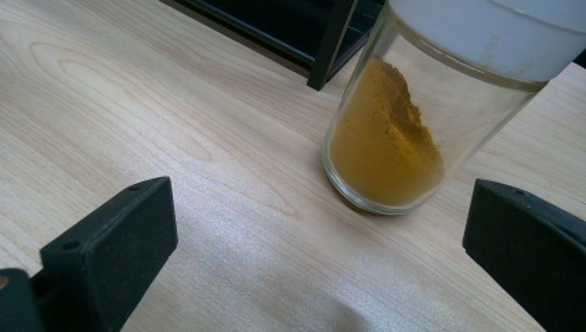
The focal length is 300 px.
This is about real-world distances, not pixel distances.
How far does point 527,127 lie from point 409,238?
5.68 inches

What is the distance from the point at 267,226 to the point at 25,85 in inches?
3.95

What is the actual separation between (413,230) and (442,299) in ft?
0.080

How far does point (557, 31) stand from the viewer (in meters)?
0.054

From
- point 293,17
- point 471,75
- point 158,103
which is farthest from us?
point 293,17

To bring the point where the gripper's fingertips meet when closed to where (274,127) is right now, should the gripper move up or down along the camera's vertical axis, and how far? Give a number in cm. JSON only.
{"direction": "up", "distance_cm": 2.5}

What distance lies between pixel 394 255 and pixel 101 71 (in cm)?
13.3

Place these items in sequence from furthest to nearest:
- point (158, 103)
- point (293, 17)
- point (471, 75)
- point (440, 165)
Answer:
point (293, 17) > point (158, 103) > point (440, 165) > point (471, 75)

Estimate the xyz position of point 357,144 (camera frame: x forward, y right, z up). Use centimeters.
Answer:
(9.4, 2.0, 0.7)

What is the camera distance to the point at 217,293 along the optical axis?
0.258 feet

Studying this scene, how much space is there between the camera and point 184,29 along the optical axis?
0.158 m

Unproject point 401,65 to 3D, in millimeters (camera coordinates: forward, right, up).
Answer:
(74, 27, 25)

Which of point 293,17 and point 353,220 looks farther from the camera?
point 293,17

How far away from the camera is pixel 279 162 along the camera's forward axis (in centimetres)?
11.5

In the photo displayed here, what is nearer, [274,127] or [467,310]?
[467,310]

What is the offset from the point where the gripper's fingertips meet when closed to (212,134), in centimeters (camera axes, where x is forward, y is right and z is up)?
(0.2, -3.9, 2.1)

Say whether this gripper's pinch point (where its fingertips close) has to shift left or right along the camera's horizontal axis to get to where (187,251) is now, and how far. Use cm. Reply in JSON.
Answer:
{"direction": "left", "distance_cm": 3.8}

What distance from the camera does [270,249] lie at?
9.1 cm

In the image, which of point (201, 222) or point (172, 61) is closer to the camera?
point (201, 222)

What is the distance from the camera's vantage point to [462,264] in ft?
0.346

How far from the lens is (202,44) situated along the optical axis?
15.3cm

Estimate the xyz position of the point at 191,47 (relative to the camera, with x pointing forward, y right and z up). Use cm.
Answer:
(14.9, -5.0, 6.0)

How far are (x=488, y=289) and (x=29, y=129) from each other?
160 mm

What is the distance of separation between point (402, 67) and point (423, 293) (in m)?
0.069

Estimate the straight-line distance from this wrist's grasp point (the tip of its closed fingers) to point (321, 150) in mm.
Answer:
20

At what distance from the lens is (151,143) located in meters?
0.105

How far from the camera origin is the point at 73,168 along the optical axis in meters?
0.091
